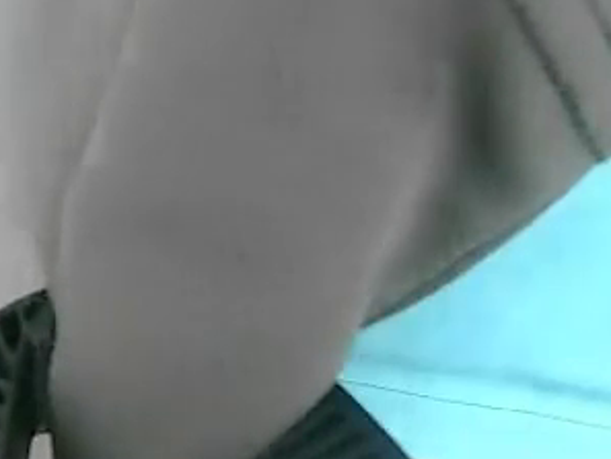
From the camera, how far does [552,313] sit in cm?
22.8

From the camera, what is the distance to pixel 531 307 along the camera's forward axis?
0.227 metres

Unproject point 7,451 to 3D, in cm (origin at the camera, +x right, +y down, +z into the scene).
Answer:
(-3.2, 2.4, 9.8)

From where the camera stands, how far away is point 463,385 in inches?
9.05

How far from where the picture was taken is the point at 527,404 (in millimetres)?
233

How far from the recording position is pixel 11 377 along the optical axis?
0.107 meters

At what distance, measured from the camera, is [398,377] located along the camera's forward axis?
0.744 feet

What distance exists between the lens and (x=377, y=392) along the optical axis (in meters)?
0.227

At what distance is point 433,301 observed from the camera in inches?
8.77

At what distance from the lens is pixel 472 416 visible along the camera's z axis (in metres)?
0.232

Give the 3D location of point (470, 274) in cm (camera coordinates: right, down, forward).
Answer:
(3.8, 1.0, 22.3)
